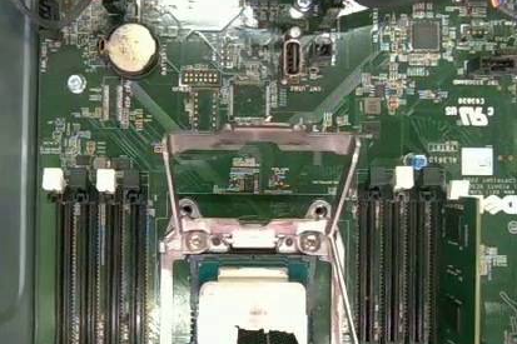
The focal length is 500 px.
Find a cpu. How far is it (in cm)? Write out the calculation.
Location: (245, 312)
Edge pixels: (196, 324), (307, 319)
Span in the image = sqrt((307 - 196)^2 + (324 - 319)^2) = 111 px
True span: about 4.5 cm
Depth = focal length * true span / span in the image = 500 * 4.5 / 111 = 20.3 cm
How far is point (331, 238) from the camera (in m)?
0.203
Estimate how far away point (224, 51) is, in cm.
21.0
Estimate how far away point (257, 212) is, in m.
0.208
